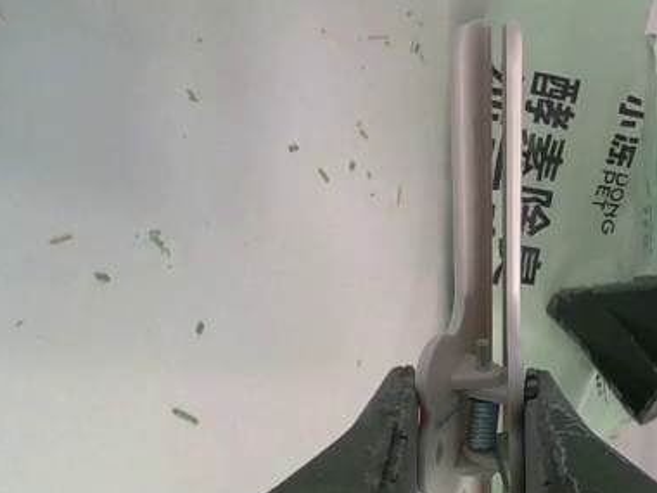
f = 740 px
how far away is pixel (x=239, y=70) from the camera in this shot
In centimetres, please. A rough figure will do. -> Estimated at 28 cm.
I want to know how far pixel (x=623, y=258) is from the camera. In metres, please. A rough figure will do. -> Around 0.43 m.
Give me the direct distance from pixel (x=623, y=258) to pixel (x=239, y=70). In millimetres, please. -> It's about 270 mm.
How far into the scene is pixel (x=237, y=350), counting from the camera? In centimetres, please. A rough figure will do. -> Roughly 27 cm from the viewpoint.
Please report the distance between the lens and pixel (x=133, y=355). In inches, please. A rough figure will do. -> The depth is 10 in.
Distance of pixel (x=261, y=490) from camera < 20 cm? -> No
